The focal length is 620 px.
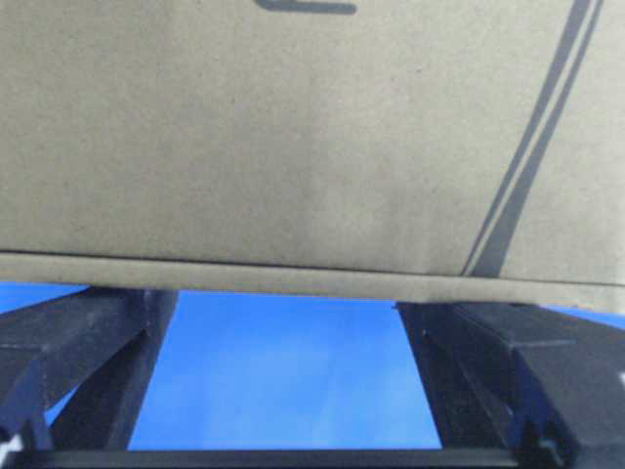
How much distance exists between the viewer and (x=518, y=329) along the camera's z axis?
0.324 feet

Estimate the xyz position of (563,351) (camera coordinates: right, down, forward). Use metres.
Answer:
(0.039, 0.018, 0.091)

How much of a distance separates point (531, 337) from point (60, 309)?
80 millimetres

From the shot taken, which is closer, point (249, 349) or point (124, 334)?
point (124, 334)

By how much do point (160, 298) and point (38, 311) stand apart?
39 mm

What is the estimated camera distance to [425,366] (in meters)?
0.138

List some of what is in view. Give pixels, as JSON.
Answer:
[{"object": "box", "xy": [294, 137]}]

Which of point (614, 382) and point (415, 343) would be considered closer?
point (614, 382)

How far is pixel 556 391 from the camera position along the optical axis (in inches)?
3.42

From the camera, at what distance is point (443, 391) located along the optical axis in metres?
0.130

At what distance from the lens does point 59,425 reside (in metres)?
0.125

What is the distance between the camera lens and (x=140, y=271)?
0.332ft

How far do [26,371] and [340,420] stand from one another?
0.895 feet

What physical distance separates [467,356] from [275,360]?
0.238m

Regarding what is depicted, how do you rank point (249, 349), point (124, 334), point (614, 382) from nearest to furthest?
point (614, 382), point (124, 334), point (249, 349)

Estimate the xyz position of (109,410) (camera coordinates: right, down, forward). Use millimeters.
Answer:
(-39, 37, 127)

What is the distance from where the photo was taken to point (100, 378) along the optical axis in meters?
0.133

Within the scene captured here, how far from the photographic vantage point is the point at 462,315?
0.111 m
